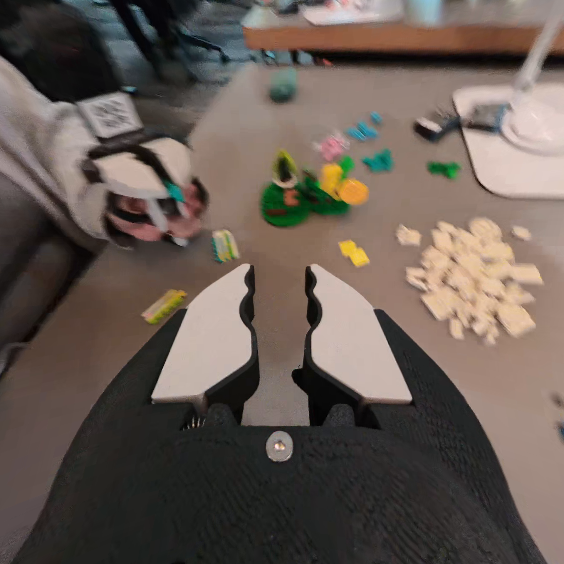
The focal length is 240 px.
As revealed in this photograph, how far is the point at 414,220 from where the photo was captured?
0.275 metres

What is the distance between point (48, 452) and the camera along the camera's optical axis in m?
0.205

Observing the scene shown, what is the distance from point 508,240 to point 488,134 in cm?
17.3

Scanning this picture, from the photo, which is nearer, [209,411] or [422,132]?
[209,411]

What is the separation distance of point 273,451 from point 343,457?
1.5 cm

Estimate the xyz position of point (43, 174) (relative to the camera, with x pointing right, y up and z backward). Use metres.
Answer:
(-0.306, 0.137, -0.303)

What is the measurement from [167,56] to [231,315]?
321.9 cm

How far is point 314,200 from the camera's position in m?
0.289

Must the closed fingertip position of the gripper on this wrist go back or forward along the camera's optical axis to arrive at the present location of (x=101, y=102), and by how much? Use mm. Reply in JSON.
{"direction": "forward", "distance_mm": 64}

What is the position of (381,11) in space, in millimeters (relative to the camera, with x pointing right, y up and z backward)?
(177, 481, -422)

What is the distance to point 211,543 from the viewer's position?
0.038 metres

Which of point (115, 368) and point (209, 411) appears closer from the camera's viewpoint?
point (209, 411)

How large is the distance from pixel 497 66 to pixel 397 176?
0.316 metres

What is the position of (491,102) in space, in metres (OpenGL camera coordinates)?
(0.309, 0.265, -0.350)

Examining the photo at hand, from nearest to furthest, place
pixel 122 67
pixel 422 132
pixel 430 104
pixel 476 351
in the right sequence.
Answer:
pixel 476 351 → pixel 422 132 → pixel 430 104 → pixel 122 67

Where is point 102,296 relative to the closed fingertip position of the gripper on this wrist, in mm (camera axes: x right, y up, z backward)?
(-207, -25, -129)

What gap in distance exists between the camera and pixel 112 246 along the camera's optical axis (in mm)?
310

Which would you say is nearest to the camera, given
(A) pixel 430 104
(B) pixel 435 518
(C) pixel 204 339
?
(B) pixel 435 518

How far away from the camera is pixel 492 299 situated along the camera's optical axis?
21.7cm

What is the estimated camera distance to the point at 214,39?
2406 mm

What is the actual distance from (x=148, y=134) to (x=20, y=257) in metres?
0.249

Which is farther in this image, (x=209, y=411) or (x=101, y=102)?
(x=101, y=102)

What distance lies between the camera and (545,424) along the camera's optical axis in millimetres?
178

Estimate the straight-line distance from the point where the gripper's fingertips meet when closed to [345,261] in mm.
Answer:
137

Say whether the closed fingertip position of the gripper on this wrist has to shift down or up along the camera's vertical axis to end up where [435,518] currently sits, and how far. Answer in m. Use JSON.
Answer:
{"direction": "down", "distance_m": 0.049}

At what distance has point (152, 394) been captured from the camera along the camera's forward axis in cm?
6.4

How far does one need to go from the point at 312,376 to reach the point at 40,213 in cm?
41.6
